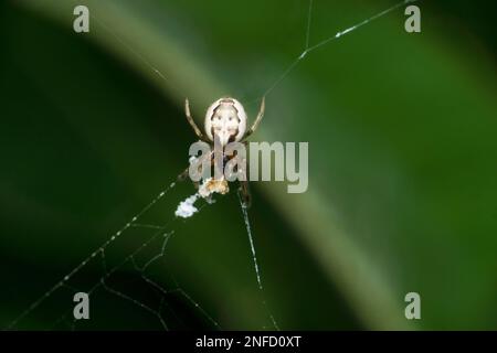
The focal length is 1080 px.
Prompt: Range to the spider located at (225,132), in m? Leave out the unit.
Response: 0.138

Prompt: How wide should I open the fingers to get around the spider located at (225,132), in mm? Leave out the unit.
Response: 8

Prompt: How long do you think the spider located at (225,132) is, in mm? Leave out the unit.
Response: 14

